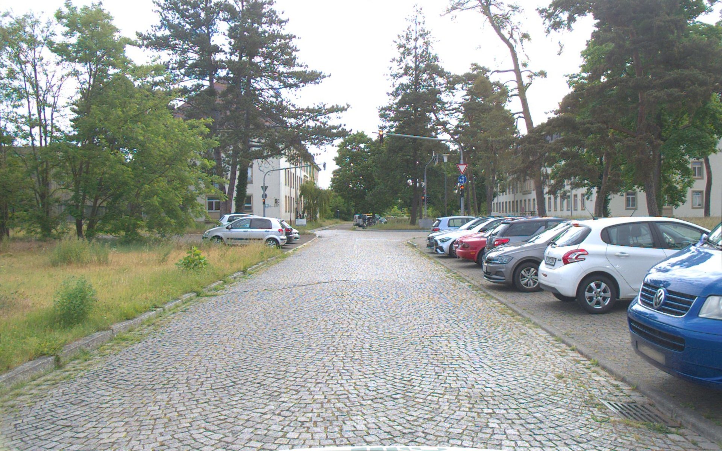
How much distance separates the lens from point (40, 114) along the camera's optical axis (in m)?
26.4

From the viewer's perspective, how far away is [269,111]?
45871mm

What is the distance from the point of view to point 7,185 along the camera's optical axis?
2456cm

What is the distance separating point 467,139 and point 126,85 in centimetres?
4120

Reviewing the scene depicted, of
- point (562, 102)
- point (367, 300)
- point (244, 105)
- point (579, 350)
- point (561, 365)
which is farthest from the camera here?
point (244, 105)

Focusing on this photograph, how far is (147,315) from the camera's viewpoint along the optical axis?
9.55m

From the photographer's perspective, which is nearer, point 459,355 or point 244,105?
point 459,355

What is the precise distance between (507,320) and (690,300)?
174 inches

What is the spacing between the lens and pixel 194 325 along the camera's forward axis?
8850 mm

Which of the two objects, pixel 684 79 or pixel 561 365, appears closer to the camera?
pixel 561 365

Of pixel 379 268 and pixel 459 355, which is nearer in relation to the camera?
pixel 459 355

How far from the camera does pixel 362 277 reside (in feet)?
49.7

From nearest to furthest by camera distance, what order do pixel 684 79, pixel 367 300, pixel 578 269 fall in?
pixel 578 269, pixel 367 300, pixel 684 79

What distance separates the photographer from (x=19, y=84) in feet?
82.9

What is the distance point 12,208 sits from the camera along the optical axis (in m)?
26.6

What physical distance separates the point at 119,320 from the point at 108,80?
21537 mm

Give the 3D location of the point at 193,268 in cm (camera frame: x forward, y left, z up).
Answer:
(1428, 409, -104)

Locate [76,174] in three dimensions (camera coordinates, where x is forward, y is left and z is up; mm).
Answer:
(26033, 12464, 1933)

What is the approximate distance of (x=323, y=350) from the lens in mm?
6831

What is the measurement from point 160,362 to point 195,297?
5.53 metres

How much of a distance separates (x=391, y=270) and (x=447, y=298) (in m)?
5.92

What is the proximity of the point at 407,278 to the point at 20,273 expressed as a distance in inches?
413

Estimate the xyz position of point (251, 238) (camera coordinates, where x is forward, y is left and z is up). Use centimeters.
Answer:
(2736, 520, -71)
